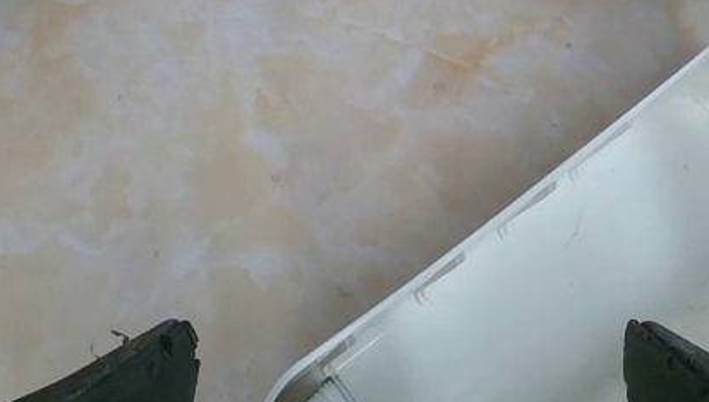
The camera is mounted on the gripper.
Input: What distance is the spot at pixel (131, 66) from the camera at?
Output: 13.9 inches from the camera.
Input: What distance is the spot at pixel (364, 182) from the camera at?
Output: 14.0 inches from the camera.
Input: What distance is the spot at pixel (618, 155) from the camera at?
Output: 15.3 inches from the camera.
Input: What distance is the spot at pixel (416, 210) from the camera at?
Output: 14.0 inches from the camera.
